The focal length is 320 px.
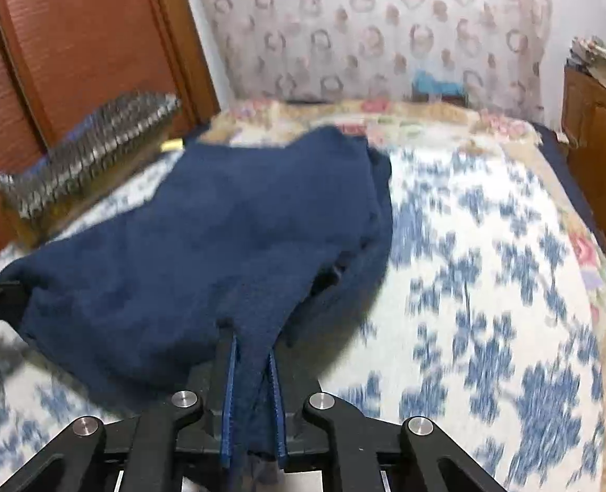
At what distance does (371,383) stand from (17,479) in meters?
0.157

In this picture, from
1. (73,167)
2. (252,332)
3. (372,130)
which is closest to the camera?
(252,332)

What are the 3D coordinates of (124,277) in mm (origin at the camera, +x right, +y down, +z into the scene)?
(-118, 21, 191)

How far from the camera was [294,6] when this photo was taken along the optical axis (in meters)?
1.646

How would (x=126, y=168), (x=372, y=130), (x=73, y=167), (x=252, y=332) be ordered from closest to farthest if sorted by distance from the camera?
(x=252, y=332) < (x=73, y=167) < (x=126, y=168) < (x=372, y=130)

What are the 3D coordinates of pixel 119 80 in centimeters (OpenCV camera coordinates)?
(-65.9, -63.7, 95.3)

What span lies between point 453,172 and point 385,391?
237 millimetres

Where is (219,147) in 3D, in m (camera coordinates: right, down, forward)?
(-0.099, -0.121, 0.374)

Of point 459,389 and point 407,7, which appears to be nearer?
point 459,389

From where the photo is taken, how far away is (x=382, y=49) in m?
1.684

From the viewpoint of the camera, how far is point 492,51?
139.6 cm

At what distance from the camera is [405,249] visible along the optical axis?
231 mm

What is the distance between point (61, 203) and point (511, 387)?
0.479m

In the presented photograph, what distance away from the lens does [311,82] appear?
1981 millimetres

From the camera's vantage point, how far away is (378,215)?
0.218 meters

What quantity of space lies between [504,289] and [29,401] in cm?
34.5

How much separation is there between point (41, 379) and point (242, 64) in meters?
2.349

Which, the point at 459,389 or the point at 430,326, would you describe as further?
the point at 430,326

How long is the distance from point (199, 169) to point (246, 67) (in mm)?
2095

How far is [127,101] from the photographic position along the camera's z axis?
0.447 m

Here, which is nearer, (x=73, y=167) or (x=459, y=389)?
(x=459, y=389)

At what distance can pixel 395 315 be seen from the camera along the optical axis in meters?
0.190

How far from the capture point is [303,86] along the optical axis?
202.0cm
